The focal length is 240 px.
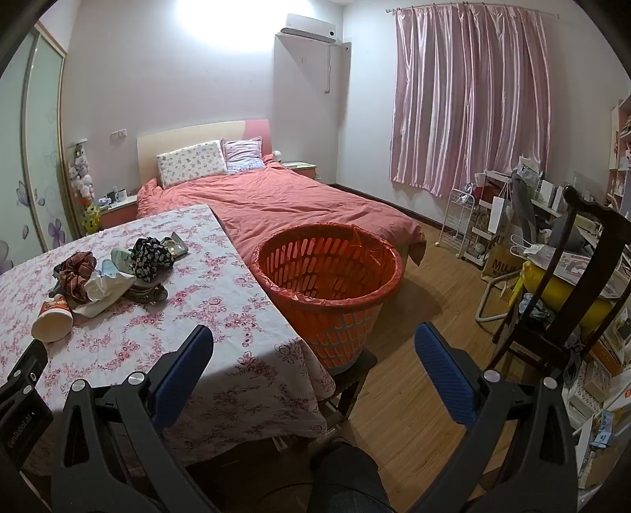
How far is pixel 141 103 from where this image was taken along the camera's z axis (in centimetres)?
155.1

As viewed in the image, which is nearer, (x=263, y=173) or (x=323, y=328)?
(x=323, y=328)

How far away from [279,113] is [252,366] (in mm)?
2946

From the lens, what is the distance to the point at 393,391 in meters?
0.902

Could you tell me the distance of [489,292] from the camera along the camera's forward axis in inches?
57.39

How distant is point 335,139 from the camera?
314.7 cm

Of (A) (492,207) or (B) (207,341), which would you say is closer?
(B) (207,341)

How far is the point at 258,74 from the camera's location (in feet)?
6.976

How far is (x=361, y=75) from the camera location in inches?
98.04

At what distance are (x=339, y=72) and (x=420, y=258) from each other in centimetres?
287.2

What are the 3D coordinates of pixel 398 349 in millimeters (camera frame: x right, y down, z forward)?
(407, 452, 1102)

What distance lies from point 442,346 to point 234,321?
0.828 ft

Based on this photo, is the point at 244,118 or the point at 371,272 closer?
the point at 371,272

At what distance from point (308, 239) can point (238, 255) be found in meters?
0.193

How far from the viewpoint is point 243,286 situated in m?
0.342

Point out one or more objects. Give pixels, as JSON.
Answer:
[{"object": "chair", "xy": [571, 276]}]

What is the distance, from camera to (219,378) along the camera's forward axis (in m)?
0.217

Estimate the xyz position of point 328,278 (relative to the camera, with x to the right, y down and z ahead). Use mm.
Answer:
(32, 51, 603)
